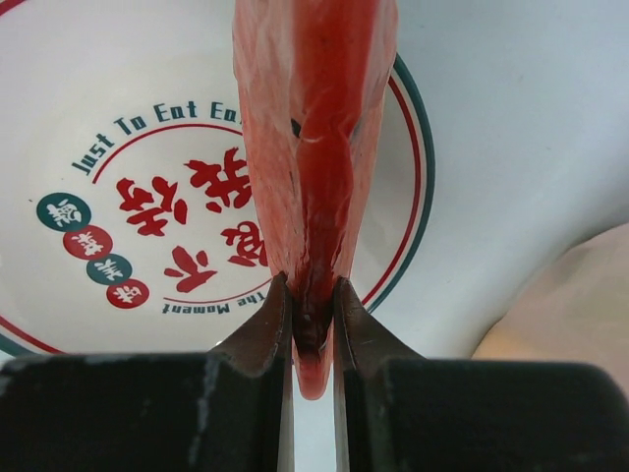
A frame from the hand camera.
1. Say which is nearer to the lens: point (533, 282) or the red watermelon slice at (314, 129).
The red watermelon slice at (314, 129).
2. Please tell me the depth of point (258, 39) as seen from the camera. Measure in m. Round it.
0.10 meters.
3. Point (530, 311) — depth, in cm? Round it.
28 centimeters.
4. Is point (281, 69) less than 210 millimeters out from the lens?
Yes.
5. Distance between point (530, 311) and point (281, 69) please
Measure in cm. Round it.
27 centimeters.
